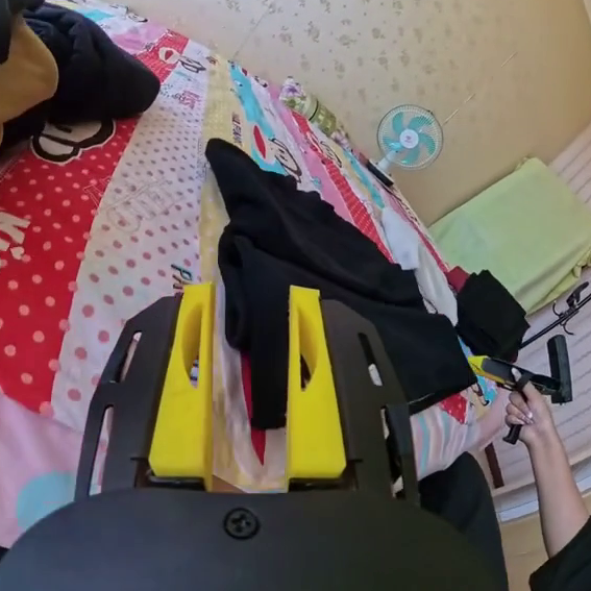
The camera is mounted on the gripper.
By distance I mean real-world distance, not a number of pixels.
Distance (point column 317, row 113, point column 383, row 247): 1.0 m
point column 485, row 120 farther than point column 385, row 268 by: 1.1 m
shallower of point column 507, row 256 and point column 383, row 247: point column 383, row 247
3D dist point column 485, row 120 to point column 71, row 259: 2.5 m
